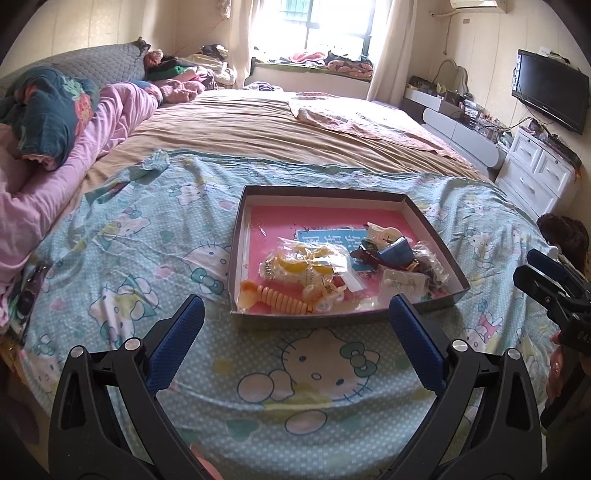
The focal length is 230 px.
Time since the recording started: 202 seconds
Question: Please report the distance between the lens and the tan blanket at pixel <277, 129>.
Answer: about 28.4in

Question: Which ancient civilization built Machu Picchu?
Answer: The Inca

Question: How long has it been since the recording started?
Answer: 202 seconds

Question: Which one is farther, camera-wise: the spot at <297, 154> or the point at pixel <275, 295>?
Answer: the spot at <297, 154>

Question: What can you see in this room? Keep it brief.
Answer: Bed, box of small items, blankets, TV, white drawers, window, curtains.

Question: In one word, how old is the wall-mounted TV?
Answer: Unknown

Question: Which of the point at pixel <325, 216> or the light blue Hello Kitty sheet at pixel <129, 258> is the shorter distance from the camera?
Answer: the light blue Hello Kitty sheet

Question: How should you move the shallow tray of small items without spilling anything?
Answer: Keep it level and lift slowly.

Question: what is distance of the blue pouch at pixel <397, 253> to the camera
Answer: about 10.7in

